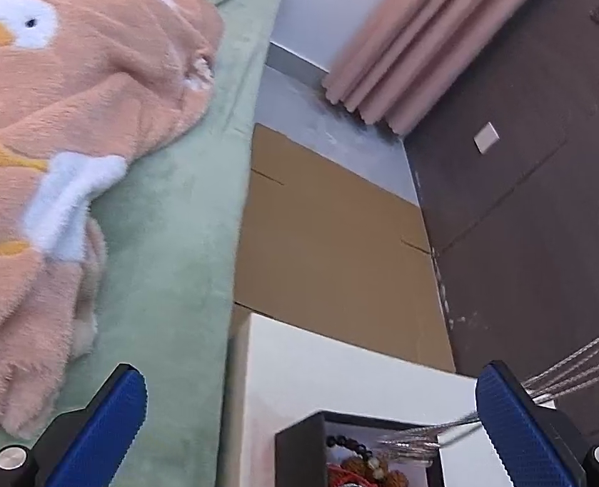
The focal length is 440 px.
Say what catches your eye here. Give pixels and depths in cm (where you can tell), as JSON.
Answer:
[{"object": "thin silver chain", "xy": [573, 375]}, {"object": "bed", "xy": [180, 289], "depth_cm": 33.3}]

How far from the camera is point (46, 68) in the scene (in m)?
0.280

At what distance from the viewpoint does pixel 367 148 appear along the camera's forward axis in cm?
168.8

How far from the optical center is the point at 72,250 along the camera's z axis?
0.805ft

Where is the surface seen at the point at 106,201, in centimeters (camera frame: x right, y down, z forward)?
(-16.2, -3.6, 34.3)

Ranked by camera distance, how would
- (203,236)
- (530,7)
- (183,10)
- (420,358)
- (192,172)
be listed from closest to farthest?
(203,236) → (192,172) → (183,10) → (420,358) → (530,7)

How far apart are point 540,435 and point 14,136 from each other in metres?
0.296

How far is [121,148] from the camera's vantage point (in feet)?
1.082

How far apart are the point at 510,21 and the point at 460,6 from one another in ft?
1.038

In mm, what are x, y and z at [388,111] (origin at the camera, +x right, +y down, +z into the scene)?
(370, -557, 1766)

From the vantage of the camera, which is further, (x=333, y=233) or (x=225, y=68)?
(x=333, y=233)

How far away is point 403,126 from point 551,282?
3.327ft

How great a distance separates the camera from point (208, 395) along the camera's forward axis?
29.6 centimetres

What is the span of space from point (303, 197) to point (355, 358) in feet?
3.048

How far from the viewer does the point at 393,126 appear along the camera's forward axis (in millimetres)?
1783

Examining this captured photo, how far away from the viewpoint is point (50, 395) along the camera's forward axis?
219 mm

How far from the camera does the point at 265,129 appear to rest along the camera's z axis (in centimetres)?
139.7

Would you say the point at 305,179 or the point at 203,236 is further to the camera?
the point at 305,179
